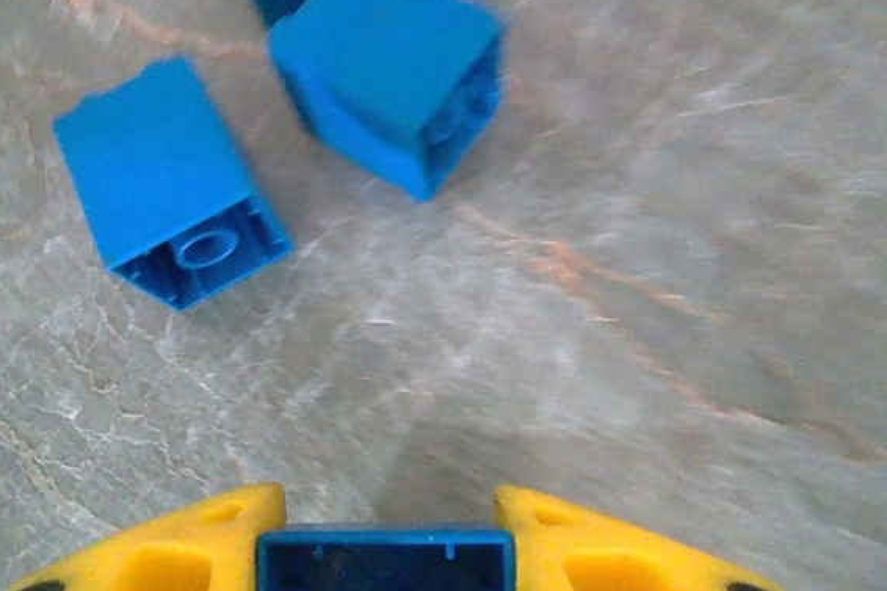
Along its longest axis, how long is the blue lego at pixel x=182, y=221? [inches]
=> About 1.9 inches.
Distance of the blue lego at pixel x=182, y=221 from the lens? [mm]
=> About 116 millimetres.
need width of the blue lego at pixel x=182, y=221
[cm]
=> About 3.2 centimetres.
